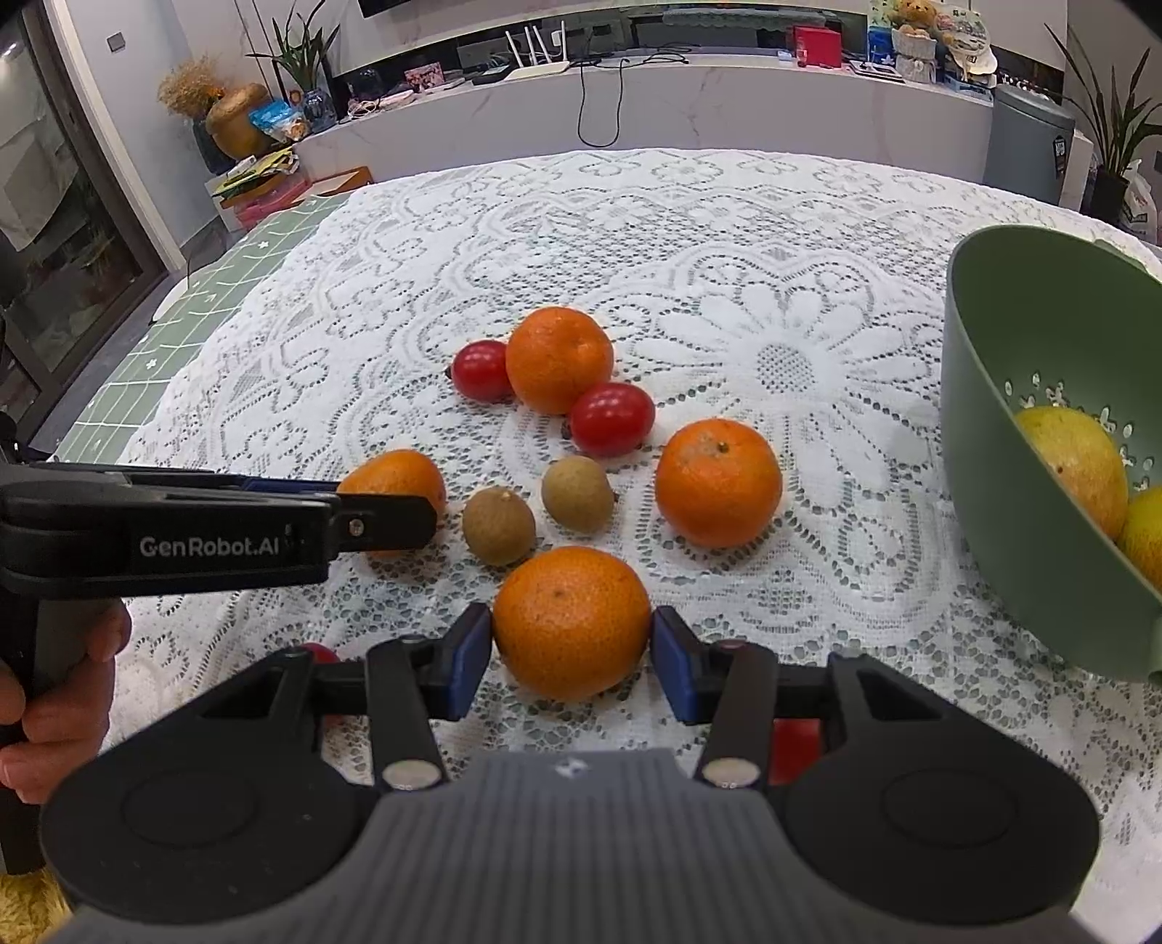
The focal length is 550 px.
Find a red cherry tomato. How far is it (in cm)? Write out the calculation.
Pixel: (611, 421)
Opposite edges: (570, 426), (655, 412)
Span in pixels = √((655 − 570)² + (426 − 412)²) = 86 px
True span ≈ 3.4 cm
Distance from the camera = focal length × true span / span in pixels = 550 × 3.4 / 86 = 21.7 cm
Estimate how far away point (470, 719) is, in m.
0.170
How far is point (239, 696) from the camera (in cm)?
6.7
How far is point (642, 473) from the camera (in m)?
0.219
